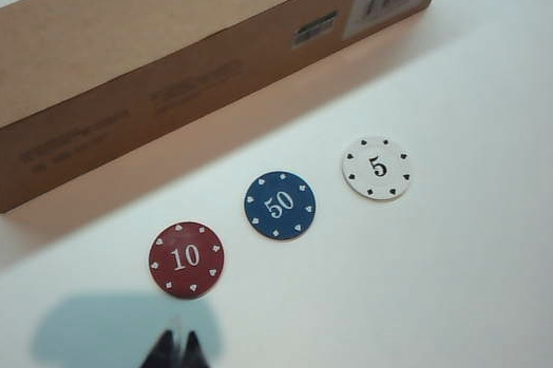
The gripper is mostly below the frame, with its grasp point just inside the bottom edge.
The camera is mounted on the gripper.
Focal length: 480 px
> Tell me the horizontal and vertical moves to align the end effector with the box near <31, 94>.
7.6 cm to the left and 0.2 cm up in the end effector's frame.
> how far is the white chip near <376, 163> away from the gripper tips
My estimate: 20.2 cm.
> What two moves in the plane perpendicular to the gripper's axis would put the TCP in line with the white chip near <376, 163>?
To line the gripper up with the white chip near <376, 163> in its own frame, it should move 9.3 cm to the right and 5.4 cm down.
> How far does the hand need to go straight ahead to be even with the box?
Roughly 13.2 cm ahead of the tips.
